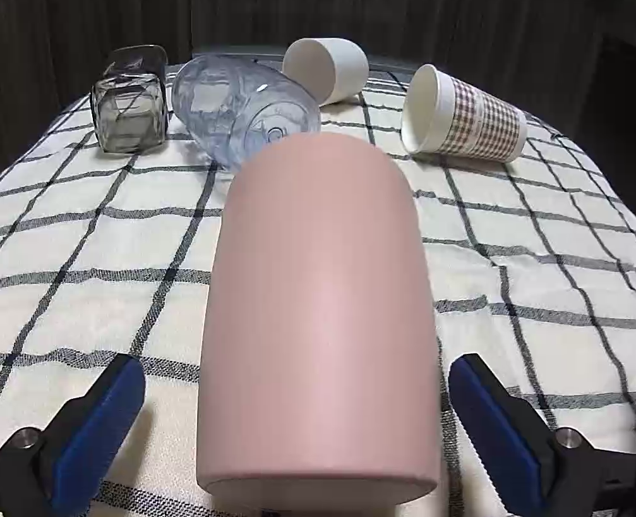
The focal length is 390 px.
**Would you say point [131, 507] sits under 2 in away from the camera? Return JSON.**
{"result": false}

**Point [302, 276] closer than point [39, 172]? Return JSON.**
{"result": true}

**From where this photo was taken, how far away is point [382, 261] (inches)? Roughly is fine. Return JSON.**
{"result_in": 4}

**How much farther from the viewer is point [419, 212] than point [291, 280] (inches)? Roughly is fine. Return JSON.**
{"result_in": 6}

**Please report the distance between the lens and point [209, 488]. (Unit: inches) Roughly is fine. Return JSON.**
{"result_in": 3}

**Any idea how far point [131, 507] is from point [382, 261] (inches)? Roughly is fine. Return JSON.**
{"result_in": 4}

**How far apart, point to point, are point [291, 280] and point [209, 488] (inches)? Roughly is fine. Return JSON.**
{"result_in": 2}

